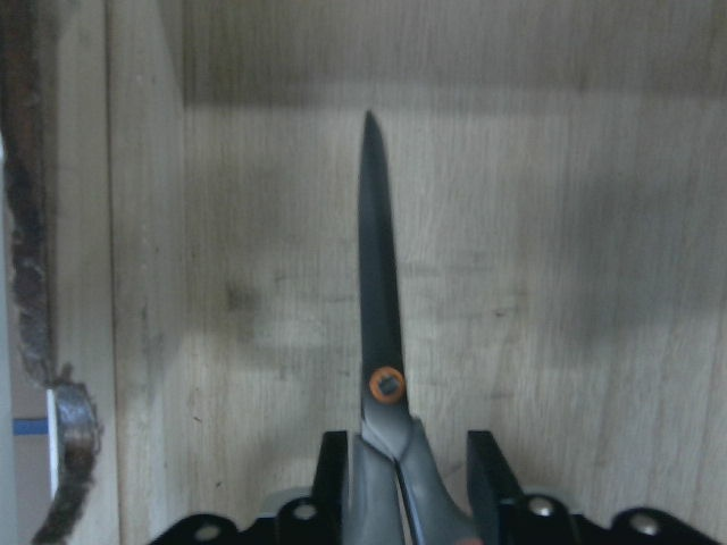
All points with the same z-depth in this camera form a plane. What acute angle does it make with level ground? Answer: about 7°
